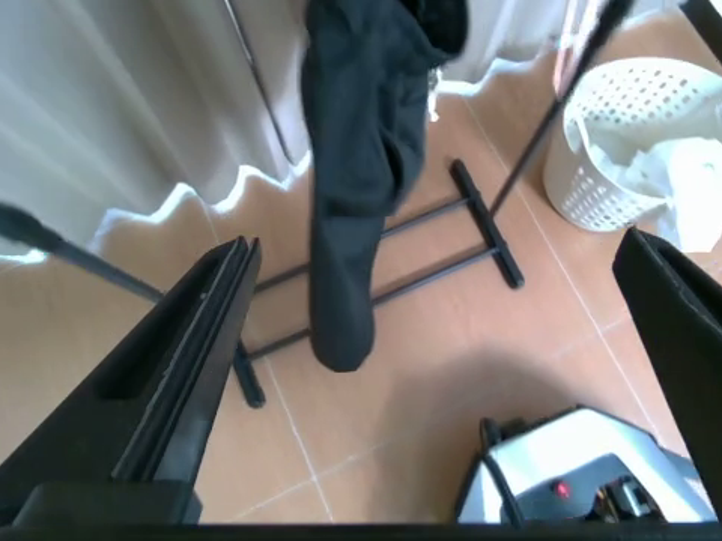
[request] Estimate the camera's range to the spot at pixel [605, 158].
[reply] 1.44m
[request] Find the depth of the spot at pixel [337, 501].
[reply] 1.21m
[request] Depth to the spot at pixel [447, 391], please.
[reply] 1.29m
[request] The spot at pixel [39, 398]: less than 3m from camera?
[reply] Yes
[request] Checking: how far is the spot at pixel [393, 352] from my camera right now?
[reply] 1.33m
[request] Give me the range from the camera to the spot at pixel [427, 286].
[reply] 1.38m
